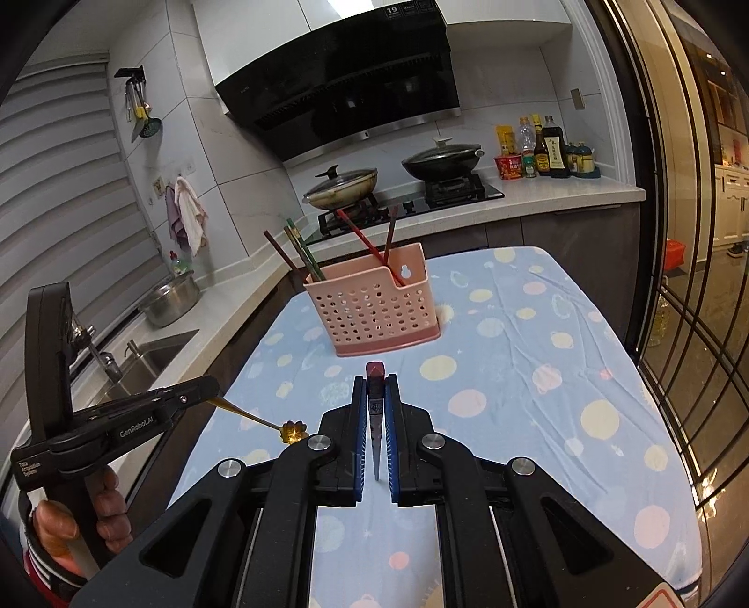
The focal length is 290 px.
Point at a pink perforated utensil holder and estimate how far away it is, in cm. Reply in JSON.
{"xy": [368, 315], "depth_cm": 44.7}
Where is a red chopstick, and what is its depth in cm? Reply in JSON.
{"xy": [355, 228], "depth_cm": 44.0}
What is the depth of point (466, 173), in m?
0.98
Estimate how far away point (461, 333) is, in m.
0.45
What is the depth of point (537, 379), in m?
0.33
